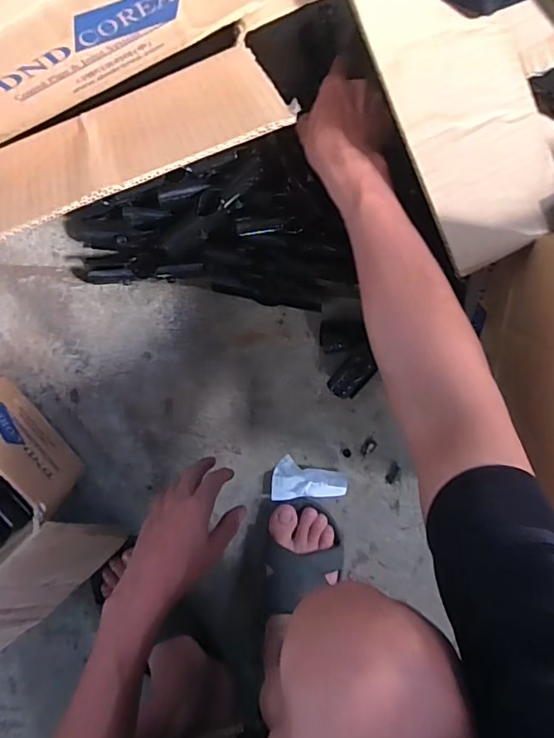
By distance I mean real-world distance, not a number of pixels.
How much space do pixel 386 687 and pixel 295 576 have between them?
40.1 cm

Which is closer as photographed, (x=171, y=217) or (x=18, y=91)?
(x=18, y=91)

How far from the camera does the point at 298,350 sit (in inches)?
23.54

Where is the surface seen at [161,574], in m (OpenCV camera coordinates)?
(-0.100, 0.177, 0.420)

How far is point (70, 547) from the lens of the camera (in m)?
0.53

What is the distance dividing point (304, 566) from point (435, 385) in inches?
13.85

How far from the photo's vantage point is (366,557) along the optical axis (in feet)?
2.13

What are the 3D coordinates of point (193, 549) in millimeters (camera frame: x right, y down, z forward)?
(-75, 162, 440)

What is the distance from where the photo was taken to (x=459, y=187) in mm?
407

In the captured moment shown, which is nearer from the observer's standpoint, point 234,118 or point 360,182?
point 234,118

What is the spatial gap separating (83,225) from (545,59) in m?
0.48

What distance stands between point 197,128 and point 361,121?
167 millimetres

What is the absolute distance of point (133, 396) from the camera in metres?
0.60

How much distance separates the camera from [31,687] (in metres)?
0.65

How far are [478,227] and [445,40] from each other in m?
0.15

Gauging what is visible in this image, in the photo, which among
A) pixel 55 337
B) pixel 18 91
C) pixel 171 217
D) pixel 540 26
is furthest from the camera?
pixel 55 337

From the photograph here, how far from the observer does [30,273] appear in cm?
57.6

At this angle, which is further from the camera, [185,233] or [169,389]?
[169,389]

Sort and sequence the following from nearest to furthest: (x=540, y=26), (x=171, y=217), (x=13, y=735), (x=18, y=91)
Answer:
(x=18, y=91) → (x=540, y=26) → (x=171, y=217) → (x=13, y=735)

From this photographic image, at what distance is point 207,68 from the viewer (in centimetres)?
41.1

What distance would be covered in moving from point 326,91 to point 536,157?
0.653 ft

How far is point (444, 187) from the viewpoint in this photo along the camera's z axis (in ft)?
1.33

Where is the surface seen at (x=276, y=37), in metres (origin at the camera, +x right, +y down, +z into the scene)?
(0.000, -0.358, 0.528)
